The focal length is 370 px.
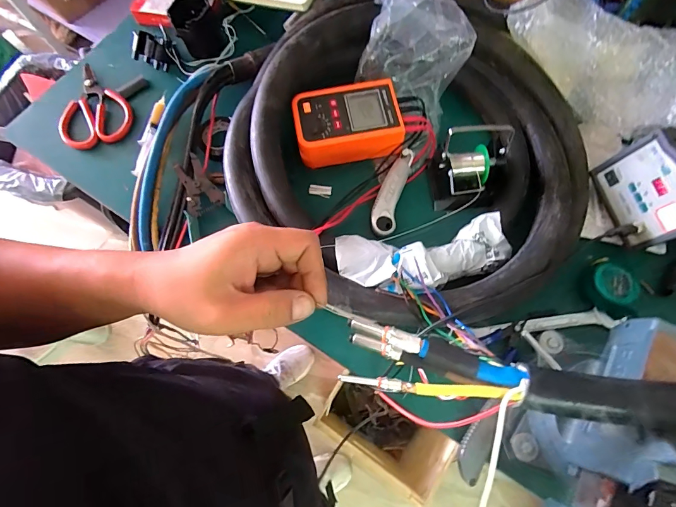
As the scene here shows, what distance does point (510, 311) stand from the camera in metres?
0.51

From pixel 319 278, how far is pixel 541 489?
1.330ft

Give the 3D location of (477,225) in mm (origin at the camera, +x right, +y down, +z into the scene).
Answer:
(191, -38, 509)

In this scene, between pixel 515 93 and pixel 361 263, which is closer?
pixel 361 263

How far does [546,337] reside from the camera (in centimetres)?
48.7

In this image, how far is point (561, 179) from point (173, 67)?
0.67 meters

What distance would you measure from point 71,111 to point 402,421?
3.718 feet

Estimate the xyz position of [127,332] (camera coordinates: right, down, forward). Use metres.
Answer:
(-0.341, 0.128, 0.605)

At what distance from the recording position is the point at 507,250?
0.50 meters

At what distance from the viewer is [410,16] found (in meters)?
0.55

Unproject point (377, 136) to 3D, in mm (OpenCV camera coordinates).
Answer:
(58, -171, 548)

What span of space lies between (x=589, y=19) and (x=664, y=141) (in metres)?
0.25

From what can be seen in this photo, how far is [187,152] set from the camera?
1.882 ft

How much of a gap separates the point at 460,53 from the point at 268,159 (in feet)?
1.12

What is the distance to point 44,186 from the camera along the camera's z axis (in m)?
0.98

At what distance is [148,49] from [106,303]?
571 mm

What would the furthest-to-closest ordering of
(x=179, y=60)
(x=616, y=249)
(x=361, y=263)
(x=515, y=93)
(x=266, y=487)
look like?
(x=179, y=60)
(x=515, y=93)
(x=616, y=249)
(x=361, y=263)
(x=266, y=487)

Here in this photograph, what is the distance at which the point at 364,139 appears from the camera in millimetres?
548

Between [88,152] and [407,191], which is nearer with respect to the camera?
[407,191]

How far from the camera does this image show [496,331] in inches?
19.63

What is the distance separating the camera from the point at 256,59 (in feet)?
2.06

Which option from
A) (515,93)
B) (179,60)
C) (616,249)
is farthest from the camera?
(179,60)

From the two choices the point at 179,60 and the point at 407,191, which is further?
the point at 179,60
